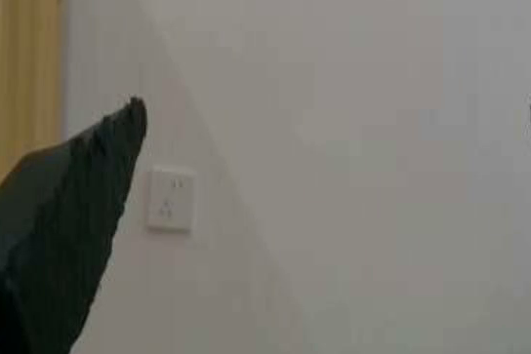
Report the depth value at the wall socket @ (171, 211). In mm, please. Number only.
904
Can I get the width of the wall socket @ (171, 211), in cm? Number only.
8.5
